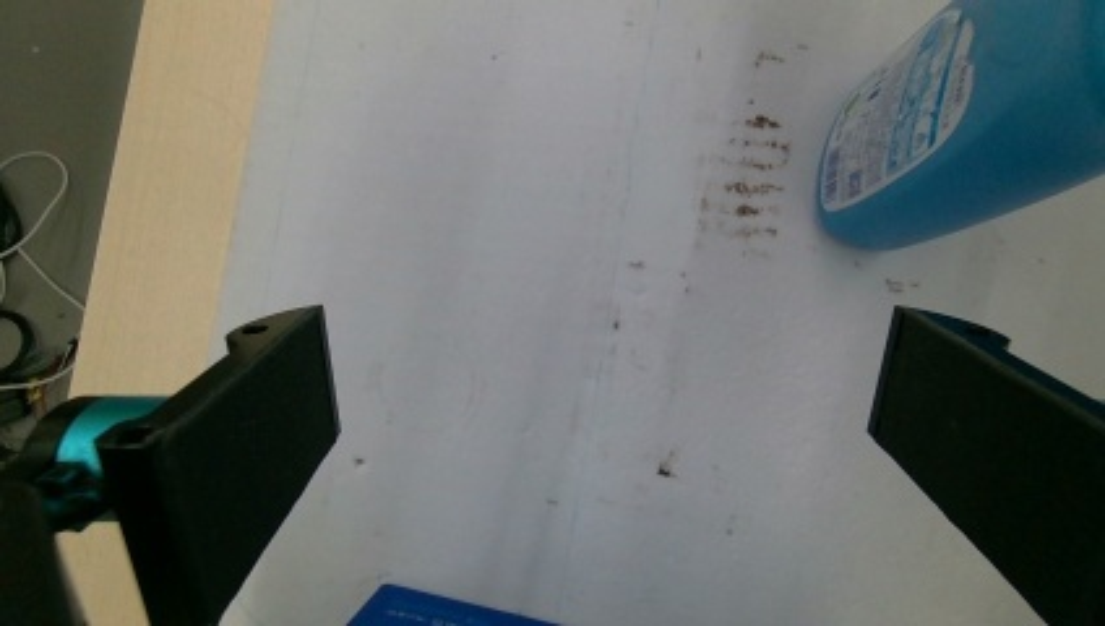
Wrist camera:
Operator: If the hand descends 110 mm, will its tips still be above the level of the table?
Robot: Yes
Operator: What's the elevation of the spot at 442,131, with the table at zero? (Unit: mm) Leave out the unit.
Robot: 0
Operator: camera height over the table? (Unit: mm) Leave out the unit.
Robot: 286
